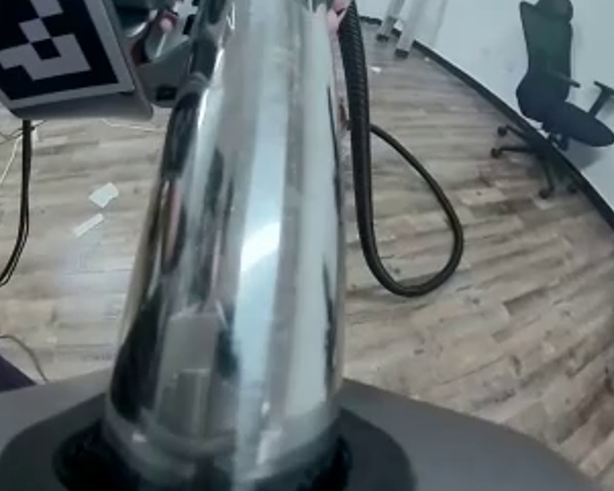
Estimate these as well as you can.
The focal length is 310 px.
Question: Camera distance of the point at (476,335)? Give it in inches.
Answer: It's 45.3 in away.

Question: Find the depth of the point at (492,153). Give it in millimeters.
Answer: Depth: 1950 mm.

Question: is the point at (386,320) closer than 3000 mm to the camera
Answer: Yes.

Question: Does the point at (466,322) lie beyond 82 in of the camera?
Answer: No.

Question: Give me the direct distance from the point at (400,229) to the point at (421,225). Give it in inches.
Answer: Close to 4.5 in.

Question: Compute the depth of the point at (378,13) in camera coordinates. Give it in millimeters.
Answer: Its depth is about 3217 mm.

